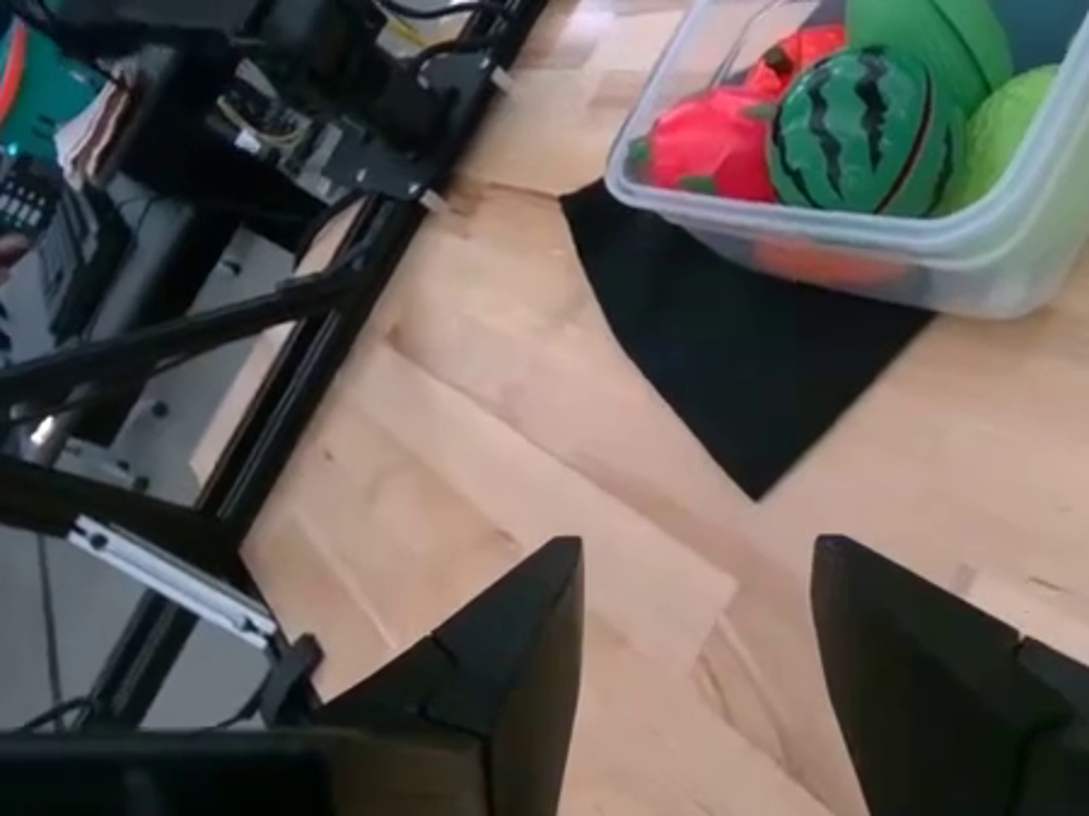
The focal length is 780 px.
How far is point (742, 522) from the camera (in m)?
0.316
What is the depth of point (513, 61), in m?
0.604
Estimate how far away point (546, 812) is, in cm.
8.1
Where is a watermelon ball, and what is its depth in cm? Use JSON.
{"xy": [865, 150], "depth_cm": 22.7}
